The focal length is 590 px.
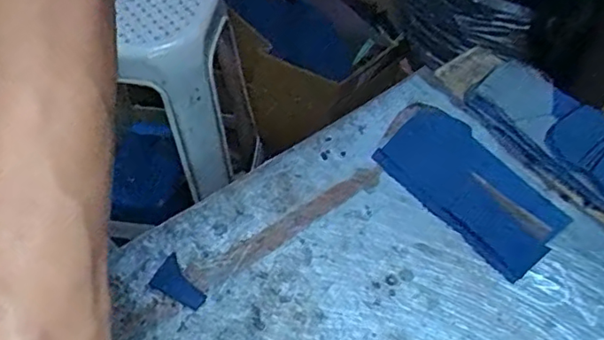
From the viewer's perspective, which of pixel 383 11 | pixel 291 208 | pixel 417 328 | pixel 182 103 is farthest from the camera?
pixel 383 11

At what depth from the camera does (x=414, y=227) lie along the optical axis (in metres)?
0.418

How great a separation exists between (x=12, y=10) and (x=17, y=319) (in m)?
0.122

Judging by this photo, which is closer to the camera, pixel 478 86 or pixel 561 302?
pixel 561 302

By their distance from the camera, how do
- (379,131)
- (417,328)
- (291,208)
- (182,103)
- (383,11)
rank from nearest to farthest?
(417,328)
(291,208)
(379,131)
(182,103)
(383,11)

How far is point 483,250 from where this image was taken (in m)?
0.407

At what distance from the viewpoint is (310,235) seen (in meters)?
0.408

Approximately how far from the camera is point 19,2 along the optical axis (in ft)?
0.782

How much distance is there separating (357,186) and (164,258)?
0.147m

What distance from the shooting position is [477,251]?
408 millimetres

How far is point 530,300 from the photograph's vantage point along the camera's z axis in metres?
0.392

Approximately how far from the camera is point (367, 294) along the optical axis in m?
0.387

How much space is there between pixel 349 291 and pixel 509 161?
16.7cm

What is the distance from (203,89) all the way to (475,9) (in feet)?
1.962

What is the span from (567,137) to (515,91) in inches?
2.45

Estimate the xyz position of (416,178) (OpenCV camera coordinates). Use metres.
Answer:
(0.085, 0.006, 0.438)

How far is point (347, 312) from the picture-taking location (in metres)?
0.378

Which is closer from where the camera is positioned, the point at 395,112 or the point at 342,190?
the point at 342,190

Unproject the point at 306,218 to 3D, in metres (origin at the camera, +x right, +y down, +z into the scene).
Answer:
(0.003, 0.034, 0.416)

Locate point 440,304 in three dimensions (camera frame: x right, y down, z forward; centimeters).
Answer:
(9.1, 8.8, 38.7)

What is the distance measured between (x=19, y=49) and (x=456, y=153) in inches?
12.47

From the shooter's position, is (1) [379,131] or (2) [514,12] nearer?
(1) [379,131]

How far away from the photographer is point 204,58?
1.033m
